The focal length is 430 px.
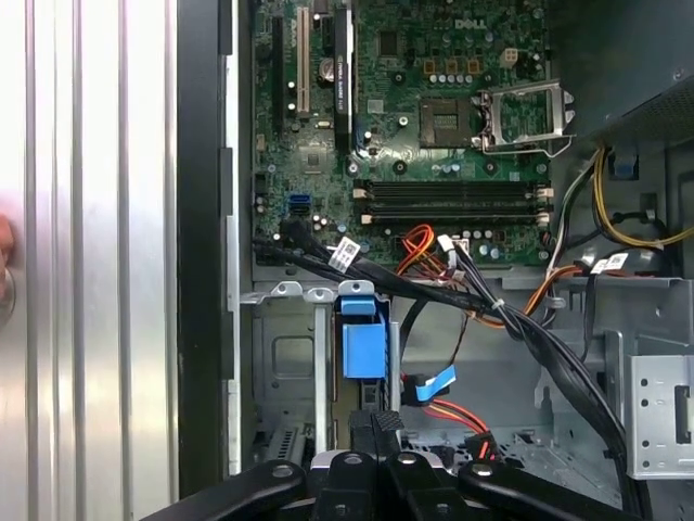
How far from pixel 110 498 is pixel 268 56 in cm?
39.5

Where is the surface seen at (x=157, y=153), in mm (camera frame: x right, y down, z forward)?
(-162, -97, 371)

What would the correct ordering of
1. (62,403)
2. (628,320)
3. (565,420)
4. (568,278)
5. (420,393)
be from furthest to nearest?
(62,403) → (565,420) → (568,278) → (628,320) → (420,393)

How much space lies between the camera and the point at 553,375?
255mm

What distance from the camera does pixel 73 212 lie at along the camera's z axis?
1.205ft

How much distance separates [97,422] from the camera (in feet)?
1.198

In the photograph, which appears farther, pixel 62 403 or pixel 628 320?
pixel 62 403

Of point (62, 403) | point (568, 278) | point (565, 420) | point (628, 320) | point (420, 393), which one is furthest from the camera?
point (62, 403)

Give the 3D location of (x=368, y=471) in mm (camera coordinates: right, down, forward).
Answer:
(6, 51, 106)

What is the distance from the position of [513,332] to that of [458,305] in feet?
0.138

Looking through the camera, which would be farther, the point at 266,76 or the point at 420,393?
the point at 266,76

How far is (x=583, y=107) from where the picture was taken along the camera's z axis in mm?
319

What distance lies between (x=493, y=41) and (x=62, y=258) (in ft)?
1.348

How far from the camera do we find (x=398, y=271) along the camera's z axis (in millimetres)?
298

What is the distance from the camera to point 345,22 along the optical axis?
0.941ft

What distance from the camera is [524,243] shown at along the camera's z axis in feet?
1.168

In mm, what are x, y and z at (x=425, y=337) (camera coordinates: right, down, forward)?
(70, 62, 370)

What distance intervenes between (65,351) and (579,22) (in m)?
0.493

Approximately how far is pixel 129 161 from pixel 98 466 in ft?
0.863

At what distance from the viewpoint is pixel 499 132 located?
34.9 centimetres

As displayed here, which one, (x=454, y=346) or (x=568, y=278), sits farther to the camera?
(x=454, y=346)

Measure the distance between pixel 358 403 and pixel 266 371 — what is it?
0.541 ft

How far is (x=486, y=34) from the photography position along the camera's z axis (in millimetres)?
352
